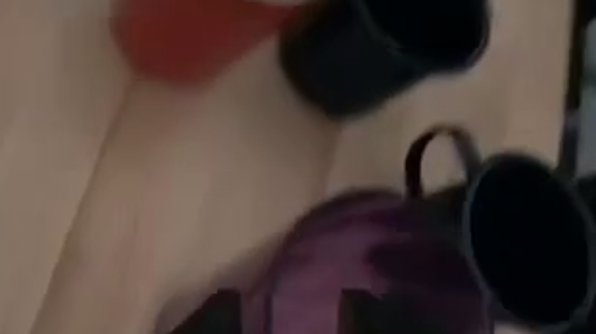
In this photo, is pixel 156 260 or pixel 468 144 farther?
pixel 468 144

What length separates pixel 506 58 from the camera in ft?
1.75

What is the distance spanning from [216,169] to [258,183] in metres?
0.03

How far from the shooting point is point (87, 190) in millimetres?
324

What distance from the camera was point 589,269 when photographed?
14.59 inches

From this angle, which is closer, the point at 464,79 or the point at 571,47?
the point at 464,79

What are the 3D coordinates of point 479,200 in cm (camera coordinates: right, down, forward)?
(10.4, 2.0, 37.1)

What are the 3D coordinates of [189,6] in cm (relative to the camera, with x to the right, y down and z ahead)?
(-5.0, -7.3, 28.5)

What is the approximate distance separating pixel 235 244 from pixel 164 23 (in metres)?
0.13

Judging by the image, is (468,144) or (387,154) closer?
(468,144)

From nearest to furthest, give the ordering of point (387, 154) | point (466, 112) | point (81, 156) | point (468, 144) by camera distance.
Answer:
point (81, 156) → point (468, 144) → point (387, 154) → point (466, 112)

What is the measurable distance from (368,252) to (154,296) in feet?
0.52

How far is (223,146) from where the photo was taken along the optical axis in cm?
37.4

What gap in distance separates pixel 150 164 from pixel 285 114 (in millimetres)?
99

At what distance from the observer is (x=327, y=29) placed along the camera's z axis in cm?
36.3

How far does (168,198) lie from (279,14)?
0.12 m

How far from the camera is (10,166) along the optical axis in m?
0.31

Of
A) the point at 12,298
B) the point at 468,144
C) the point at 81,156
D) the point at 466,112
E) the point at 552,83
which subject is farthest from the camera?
the point at 552,83

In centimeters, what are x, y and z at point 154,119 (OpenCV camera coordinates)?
(-8.3, -2.7, 35.5)

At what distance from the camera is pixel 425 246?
0.722 ft

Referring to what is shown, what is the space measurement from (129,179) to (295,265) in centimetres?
17.0

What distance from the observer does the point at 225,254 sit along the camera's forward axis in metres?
0.36

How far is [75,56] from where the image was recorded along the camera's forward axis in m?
0.34
